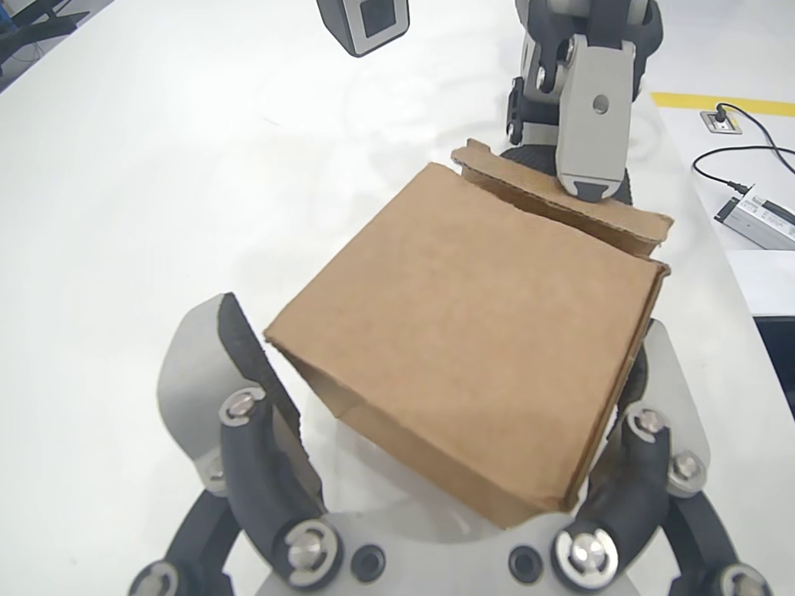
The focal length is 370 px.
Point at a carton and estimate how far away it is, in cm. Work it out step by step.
Position in the image: (476, 324)
Endpoints: (323, 267), (623, 387)
Span in the image = sqrt((623 - 323)**2 + (387 - 267)**2) = 323 px
Physical span ~ 8.9 cm
Depth = focal length * physical span / span in the image = 370 * 8.9 / 323 = 10.2 cm
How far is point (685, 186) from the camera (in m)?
0.250
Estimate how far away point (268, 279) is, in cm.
19.7
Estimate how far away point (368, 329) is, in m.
0.097
